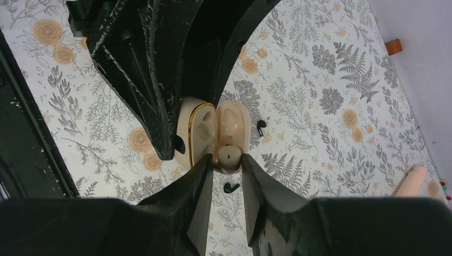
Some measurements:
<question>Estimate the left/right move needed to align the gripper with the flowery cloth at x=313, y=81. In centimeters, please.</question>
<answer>17.8cm to the right, more or less.</answer>
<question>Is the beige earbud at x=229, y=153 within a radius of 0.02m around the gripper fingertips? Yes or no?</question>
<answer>yes</answer>
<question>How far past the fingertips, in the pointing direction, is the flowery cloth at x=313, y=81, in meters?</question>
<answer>0.306m.</answer>
